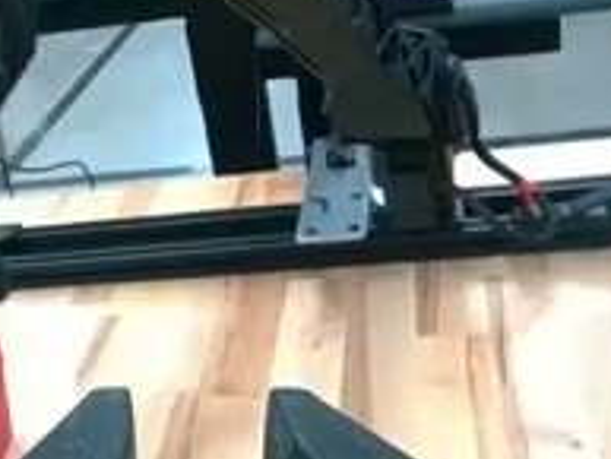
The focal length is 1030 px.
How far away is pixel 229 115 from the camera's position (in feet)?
3.861

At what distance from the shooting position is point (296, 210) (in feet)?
2.658

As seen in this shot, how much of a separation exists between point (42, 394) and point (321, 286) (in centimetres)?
21.0

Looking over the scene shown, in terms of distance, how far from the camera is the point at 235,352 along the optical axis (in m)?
0.674

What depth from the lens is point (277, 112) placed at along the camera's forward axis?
3.889ft

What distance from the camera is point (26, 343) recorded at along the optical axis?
715 millimetres

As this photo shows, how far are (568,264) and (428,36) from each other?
0.177 meters

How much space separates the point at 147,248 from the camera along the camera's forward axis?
2.619 ft

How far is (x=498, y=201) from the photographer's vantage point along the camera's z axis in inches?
30.75

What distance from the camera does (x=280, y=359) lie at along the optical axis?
2.176 ft

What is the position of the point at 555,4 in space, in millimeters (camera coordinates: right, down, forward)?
(235, -219, 1067)

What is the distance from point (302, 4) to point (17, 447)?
31.4 cm

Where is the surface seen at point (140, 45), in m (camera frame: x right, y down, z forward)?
(-0.748, -0.823, 4.566)

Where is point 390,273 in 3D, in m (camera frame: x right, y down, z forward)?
(0.055, 0.031, 0.743)

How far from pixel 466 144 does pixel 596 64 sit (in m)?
2.949

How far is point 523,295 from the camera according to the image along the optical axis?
69.8cm
